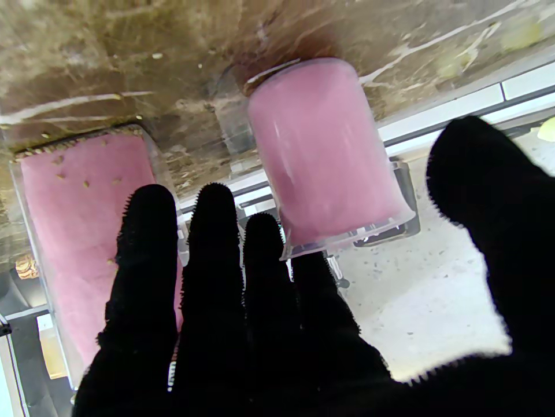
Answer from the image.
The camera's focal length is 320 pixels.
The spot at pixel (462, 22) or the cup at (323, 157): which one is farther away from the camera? spot at pixel (462, 22)
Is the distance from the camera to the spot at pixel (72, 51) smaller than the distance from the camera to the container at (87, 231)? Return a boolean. true
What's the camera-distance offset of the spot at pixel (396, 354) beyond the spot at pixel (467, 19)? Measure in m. 0.312
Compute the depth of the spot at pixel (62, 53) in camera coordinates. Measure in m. 0.091
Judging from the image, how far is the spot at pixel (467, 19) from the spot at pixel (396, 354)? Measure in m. 0.449
